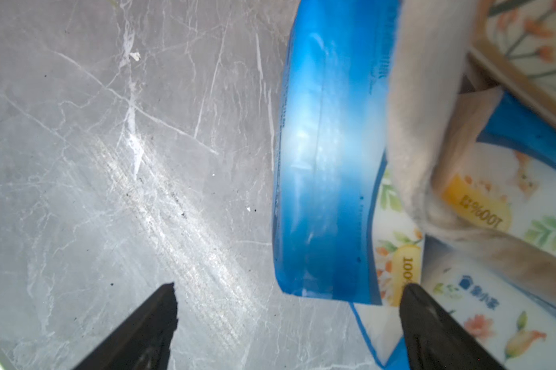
Gripper needs to face the blue pack at pixel column 328, row 145. What's the shift across and up/down?
A) right 1.6 cm, then up 3.6 cm
B) right 1.6 cm, then down 3.6 cm
Answer: A
How far forward along the gripper's pointing direction does the blue pack at pixel column 328, row 145 sit relative to the gripper's fingertips?
A) 1.3 cm
B) 0.7 cm
C) 2.4 cm
D) 4.3 cm
Answer: D
